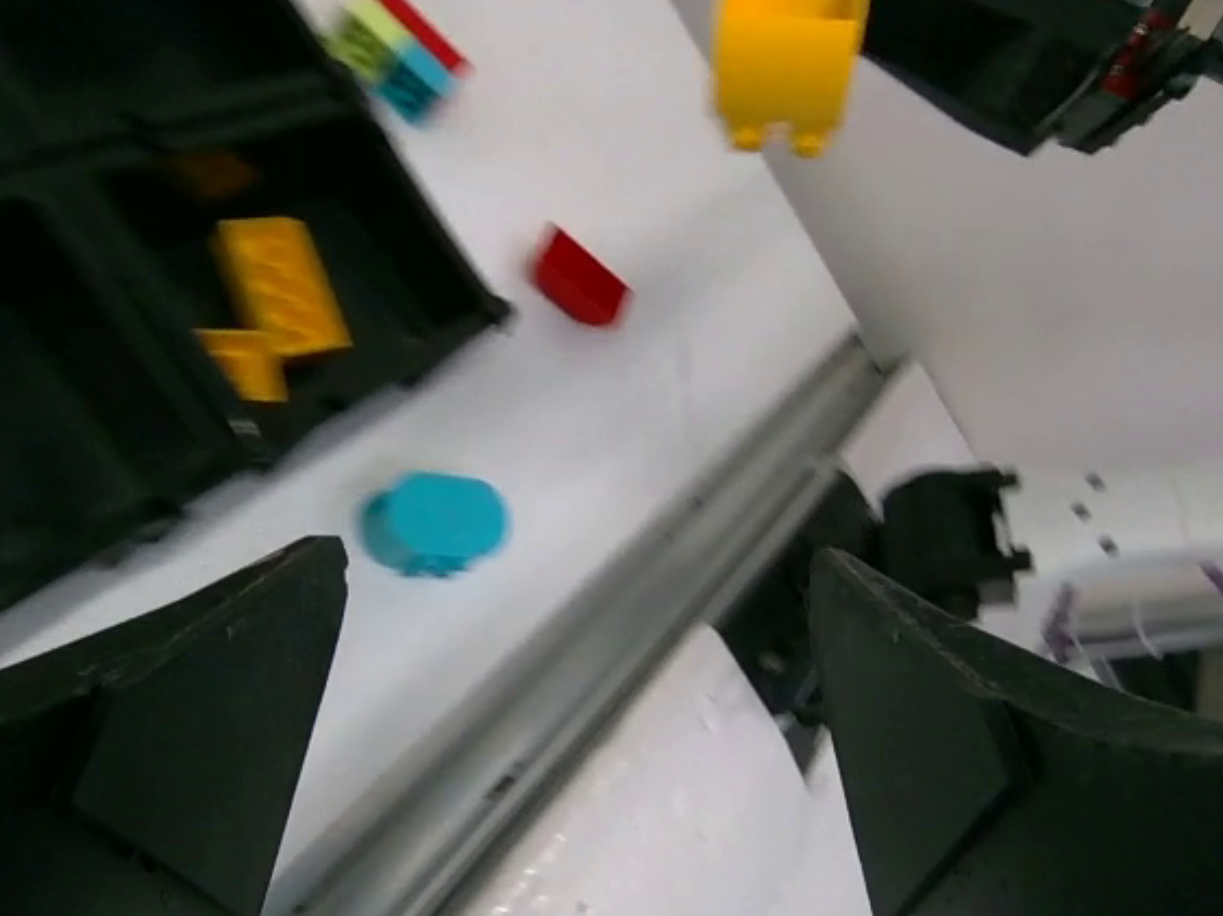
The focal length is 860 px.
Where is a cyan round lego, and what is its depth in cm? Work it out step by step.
Pixel: (431, 523)
Edges: (357, 525), (510, 525)
Apparent span = 510 - 357 = 153 px
Physical span ≈ 7.0 cm
Depth = focal length * physical span / apparent span = 860 * 7.0 / 153 = 39.3 cm
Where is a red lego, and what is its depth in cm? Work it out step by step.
Pixel: (579, 277)
Edges: (535, 247), (619, 320)
Apparent span = sqrt((619 - 535)^2 + (320 - 247)^2) = 111 px
Physical span ≈ 6.5 cm
Depth = focal length * physical span / apparent span = 860 * 6.5 / 111 = 50.4 cm
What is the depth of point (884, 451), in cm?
69.5
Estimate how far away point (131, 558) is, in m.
0.329
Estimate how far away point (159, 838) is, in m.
0.090
